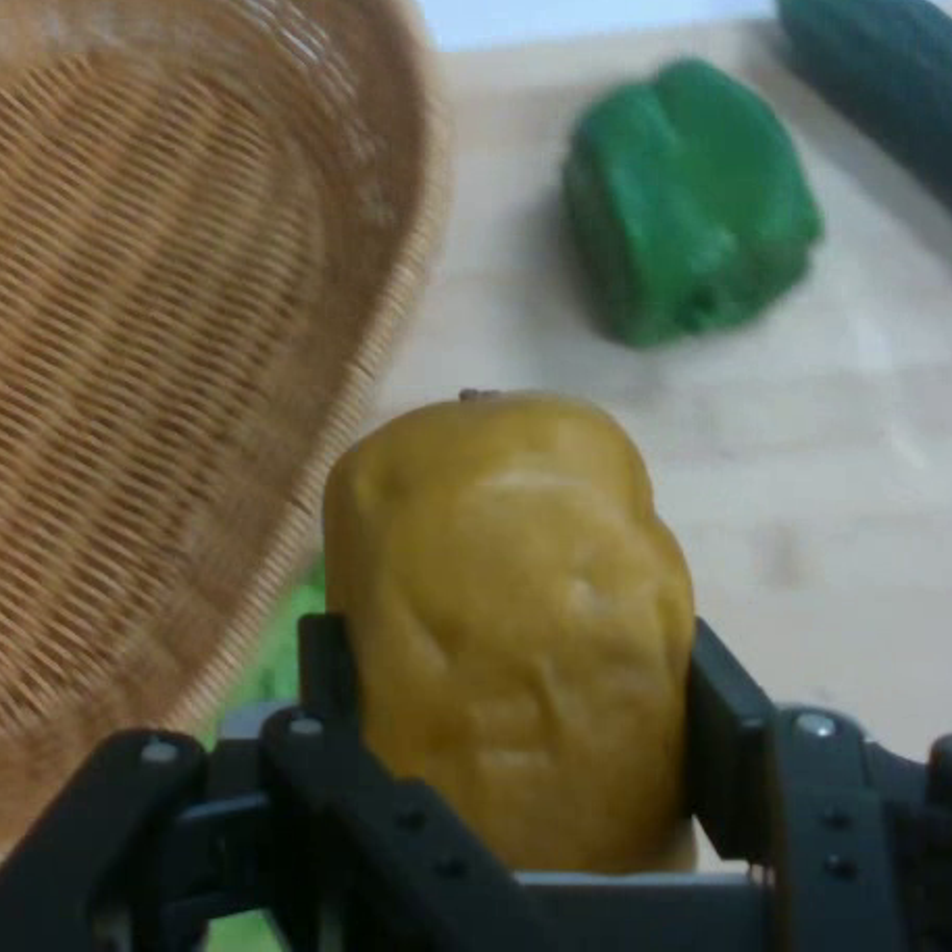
The glossy green bell pepper at (696,221) width (cm)? No need to be exact. Leave out the unit.
Answer: 7
Which is at a greater distance from the camera, the yellow pepper at (511,588) or the glossy green bell pepper at (696,221)?
Answer: glossy green bell pepper
